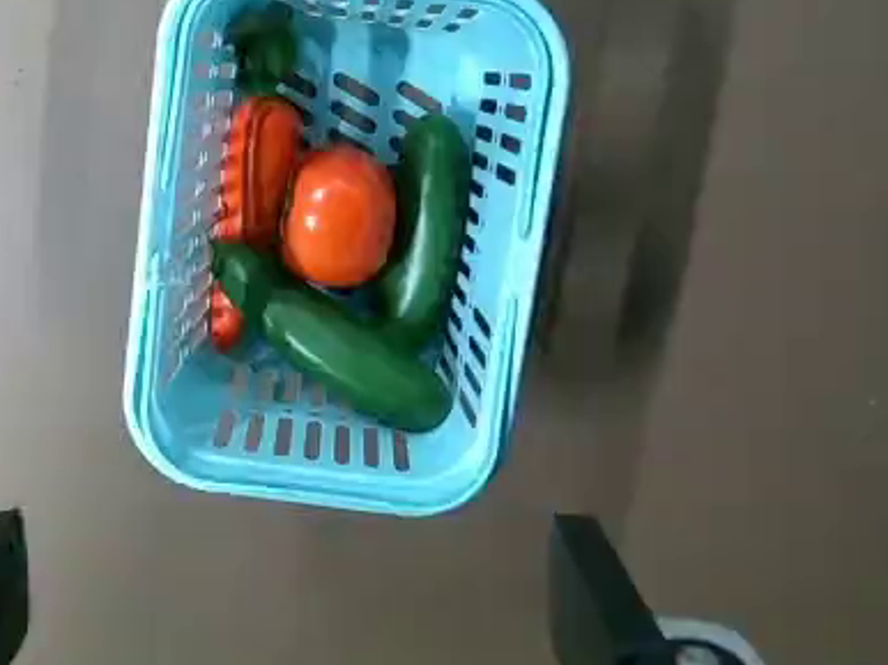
Considering only the image's vertical axis, to reach the shopping basket at (x=346, y=472), which way does the tomato at (x=341, y=219) need to move?
A. up
B. down
Answer: B
Hey, the place where the tomato at (x=341, y=219) is: how would the red vegetable at (x=254, y=176) have to move to get there, in the camera's left/right, up/down and forward/back?
A. 5.3 cm right, 2.6 cm down, 3.0 cm back
B. 5.3 cm left, 2.6 cm up, 3.0 cm back
C. 5.3 cm right, 2.6 cm up, 3.0 cm back
D. 5.3 cm left, 2.6 cm down, 3.0 cm back
Answer: A
Is the gripper opening of 2.6 cm wide enough to fit around the tomato at (x=341, y=219)?
A. No
B. Yes
Answer: A
